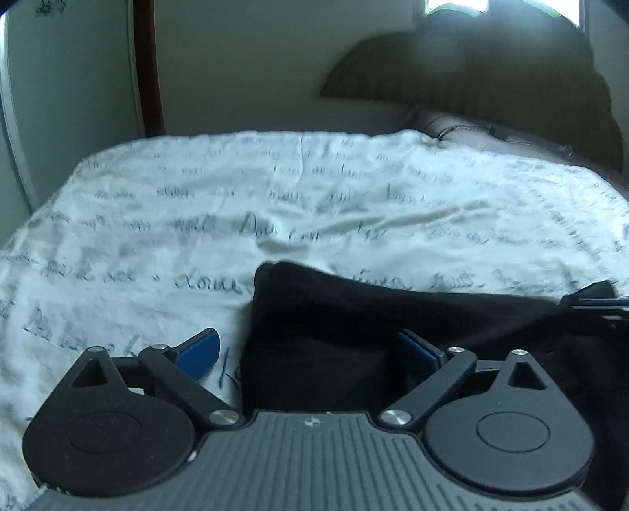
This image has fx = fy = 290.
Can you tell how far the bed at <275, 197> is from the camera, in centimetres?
27.9 centimetres
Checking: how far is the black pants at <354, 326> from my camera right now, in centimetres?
13.3 centimetres
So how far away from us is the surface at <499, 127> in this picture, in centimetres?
98.8 centimetres
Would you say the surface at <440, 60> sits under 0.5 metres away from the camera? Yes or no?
No
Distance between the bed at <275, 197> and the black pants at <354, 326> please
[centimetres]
18.2 centimetres
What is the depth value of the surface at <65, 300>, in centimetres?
15.5 centimetres
